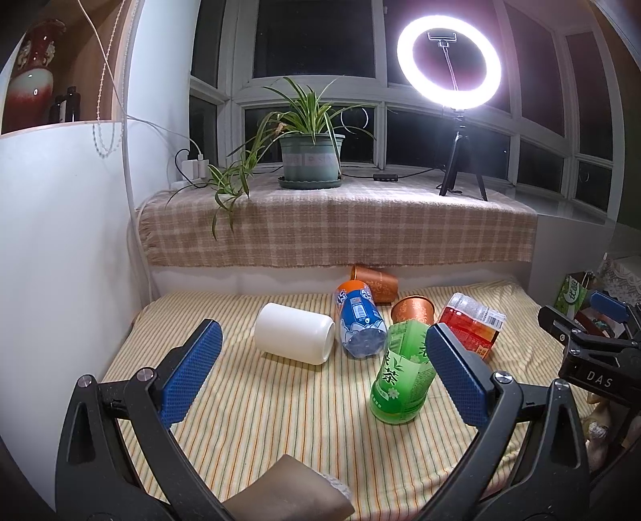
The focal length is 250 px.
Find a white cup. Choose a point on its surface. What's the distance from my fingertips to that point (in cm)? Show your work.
Where the fingertips would meet: at (320, 319), depth ≈ 13.1 cm
White cup: at (285, 332), depth ≈ 30.5 cm
Forward = object depth − fingertip depth = 30.5 − 13.1 = 17.4 cm
Right of the fingertips ≈ -4.5 cm
Down from the fingertips ≈ 6.4 cm
Straight-line distance = √(forward² + right² + down²) = √(17.4² + (-4.5)² + 6.4²) = 19.1 cm
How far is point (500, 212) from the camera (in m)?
0.43
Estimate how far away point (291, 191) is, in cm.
47.7
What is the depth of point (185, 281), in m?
0.48
